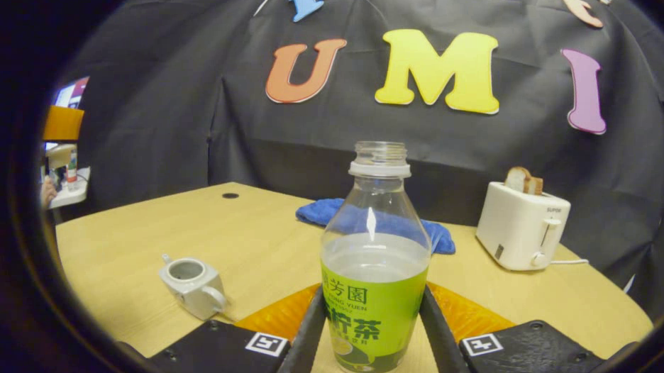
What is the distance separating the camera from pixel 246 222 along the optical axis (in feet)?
1.644

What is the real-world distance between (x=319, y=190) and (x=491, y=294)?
588 millimetres

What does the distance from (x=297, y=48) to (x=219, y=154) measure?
2.051 feet

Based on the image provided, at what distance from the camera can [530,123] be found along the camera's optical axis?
390 mm

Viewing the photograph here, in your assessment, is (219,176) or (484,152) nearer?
(484,152)

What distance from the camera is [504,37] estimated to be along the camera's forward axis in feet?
1.274

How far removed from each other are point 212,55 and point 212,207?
0.893 m

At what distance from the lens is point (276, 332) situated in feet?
0.261

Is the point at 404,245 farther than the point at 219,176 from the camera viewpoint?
No

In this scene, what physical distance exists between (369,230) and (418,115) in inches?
22.00

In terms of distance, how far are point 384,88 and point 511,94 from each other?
36.8 cm

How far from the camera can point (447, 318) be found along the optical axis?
0.259 ft

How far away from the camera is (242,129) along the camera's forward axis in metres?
0.896

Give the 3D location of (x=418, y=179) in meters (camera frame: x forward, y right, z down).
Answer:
(0.579, 0.229, -0.023)

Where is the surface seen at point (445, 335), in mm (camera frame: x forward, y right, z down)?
(66, 42, 71)

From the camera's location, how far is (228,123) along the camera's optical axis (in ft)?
3.121

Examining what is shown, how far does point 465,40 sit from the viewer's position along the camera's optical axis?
45.6cm

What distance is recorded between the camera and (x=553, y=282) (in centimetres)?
22.2

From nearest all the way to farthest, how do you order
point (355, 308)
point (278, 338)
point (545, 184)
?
point (278, 338) < point (355, 308) < point (545, 184)

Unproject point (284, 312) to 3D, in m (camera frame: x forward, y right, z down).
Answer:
(0.098, -0.027, 0.071)

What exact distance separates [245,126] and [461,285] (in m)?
0.948

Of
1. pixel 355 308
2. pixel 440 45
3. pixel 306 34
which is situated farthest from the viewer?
pixel 306 34

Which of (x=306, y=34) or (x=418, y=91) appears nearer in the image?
(x=418, y=91)
